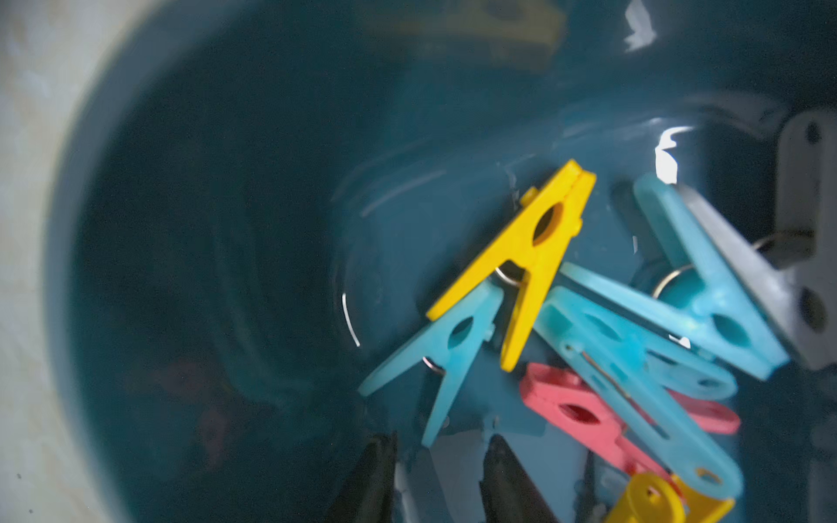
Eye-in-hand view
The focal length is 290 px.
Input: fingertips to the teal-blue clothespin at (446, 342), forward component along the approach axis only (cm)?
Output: 0.8 cm
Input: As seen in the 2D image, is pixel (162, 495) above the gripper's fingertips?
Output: No
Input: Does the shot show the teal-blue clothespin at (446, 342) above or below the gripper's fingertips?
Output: Above
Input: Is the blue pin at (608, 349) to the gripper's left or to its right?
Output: Right
